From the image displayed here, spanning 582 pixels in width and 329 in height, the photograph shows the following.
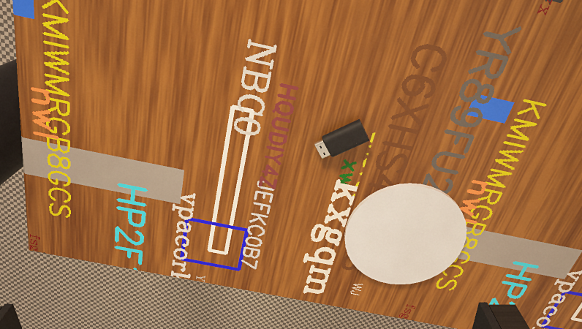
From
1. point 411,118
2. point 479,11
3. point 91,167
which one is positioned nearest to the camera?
point 479,11

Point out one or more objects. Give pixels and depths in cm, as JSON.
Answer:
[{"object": "plug", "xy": [342, 140], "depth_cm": 29.9}, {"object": "coaster", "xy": [405, 234], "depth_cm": 33.8}]

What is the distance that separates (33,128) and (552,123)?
353 mm

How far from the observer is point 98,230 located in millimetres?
351

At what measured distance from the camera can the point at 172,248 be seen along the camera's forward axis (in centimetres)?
35.7

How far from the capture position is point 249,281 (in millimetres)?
369

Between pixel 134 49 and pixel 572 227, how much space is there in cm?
33.5

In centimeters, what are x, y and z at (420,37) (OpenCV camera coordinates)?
(7.9, -7.8, 27.6)

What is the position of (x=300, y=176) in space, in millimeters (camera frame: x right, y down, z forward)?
(7, 9, 323)

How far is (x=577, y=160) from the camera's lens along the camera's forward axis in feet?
1.02

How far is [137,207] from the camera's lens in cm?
34.0

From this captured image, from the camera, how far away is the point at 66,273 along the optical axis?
49.31 inches

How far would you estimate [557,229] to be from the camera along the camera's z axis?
33.7cm

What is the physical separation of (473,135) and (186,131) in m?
0.20

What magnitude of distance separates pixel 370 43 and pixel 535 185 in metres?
0.16

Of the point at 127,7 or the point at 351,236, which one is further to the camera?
the point at 351,236

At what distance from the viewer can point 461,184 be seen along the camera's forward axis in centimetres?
32.2

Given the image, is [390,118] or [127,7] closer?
[127,7]
